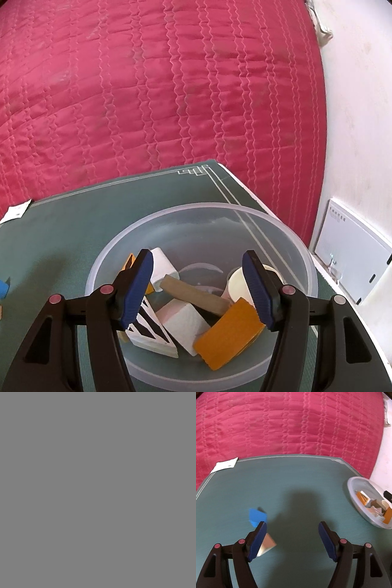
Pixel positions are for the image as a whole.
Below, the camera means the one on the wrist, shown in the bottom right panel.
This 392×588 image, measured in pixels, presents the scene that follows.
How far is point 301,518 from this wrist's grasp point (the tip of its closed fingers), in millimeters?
62

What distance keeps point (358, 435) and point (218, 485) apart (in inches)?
32.96

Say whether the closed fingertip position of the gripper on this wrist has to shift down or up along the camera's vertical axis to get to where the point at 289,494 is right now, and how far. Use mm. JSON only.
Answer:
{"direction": "up", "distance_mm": 33}

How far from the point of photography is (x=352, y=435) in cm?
45.9

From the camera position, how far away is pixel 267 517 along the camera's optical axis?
0.594ft

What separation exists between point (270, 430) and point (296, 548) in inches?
19.63

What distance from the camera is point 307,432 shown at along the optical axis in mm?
437

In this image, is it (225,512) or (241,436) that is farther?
(241,436)

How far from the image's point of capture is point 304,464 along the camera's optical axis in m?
0.386

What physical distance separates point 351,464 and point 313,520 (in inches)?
25.20

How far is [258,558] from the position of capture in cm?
11.3

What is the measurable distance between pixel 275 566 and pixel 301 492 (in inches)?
7.45

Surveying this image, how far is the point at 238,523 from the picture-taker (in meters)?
0.160

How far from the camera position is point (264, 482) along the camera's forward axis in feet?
0.900

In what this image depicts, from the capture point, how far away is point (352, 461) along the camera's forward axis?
585 mm

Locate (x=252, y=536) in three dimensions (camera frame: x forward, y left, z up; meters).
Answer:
(0.074, 0.039, -0.043)

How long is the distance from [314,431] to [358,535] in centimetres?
51.3

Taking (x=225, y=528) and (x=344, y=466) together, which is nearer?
(x=225, y=528)

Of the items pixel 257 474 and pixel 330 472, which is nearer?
pixel 257 474

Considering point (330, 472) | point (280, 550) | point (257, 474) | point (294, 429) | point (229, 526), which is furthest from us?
point (294, 429)

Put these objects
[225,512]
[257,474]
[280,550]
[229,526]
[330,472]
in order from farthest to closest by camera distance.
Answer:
[330,472] > [257,474] > [225,512] > [229,526] > [280,550]

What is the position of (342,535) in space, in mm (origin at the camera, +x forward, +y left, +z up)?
(153, -99, -91)

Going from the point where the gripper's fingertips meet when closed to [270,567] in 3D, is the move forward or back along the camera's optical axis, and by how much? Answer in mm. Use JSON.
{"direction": "back", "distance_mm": 23}

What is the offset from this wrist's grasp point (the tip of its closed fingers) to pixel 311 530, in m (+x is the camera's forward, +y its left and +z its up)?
(0.037, -0.035, -0.031)

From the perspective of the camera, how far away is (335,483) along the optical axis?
297 mm

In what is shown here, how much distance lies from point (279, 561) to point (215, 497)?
0.840 ft

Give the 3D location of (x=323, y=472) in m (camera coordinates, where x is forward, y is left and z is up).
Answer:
(0.349, -0.114, 0.070)
